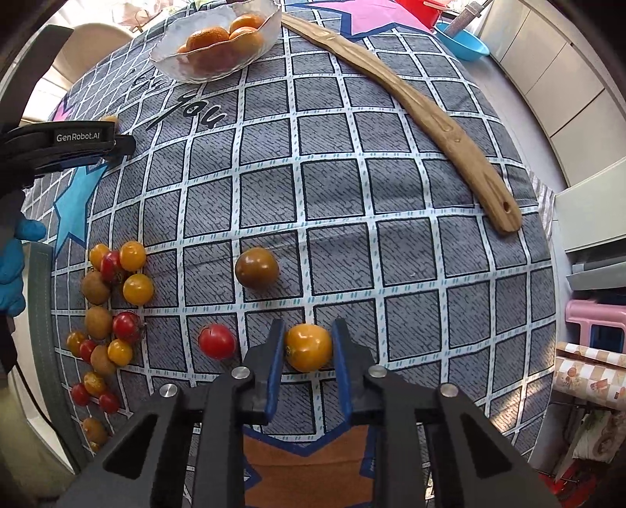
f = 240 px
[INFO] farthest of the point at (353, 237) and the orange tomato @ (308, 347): the point at (353, 237)
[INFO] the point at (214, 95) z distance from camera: 149 mm
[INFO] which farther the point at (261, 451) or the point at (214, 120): the point at (214, 120)
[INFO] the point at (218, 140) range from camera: 143 mm
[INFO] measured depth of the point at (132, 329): 120 mm
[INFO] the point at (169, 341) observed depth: 132 mm
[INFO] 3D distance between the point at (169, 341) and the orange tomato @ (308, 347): 93 mm
